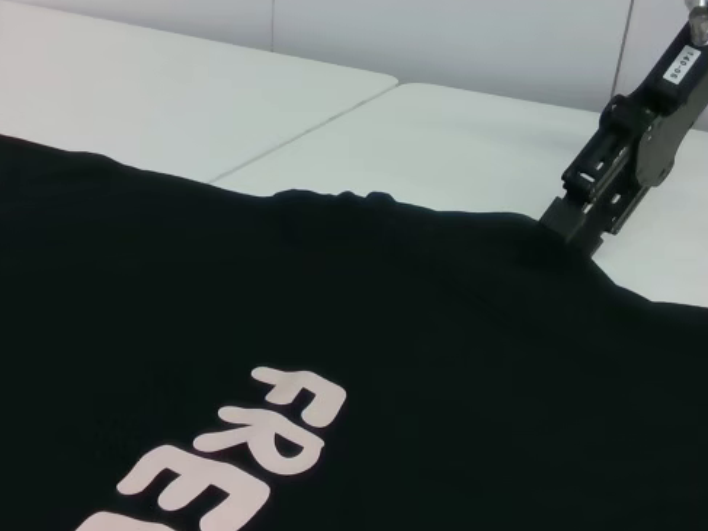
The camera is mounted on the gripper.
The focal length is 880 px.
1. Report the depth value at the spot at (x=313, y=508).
about 32.3cm
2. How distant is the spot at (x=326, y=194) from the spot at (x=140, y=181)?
about 12.5cm
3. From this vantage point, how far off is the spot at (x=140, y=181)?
about 58.4cm
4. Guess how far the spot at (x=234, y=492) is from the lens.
about 32.7cm
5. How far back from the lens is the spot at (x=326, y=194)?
about 60.5cm
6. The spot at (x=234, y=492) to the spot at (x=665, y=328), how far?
about 24.9cm
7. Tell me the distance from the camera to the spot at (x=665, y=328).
about 46.2cm
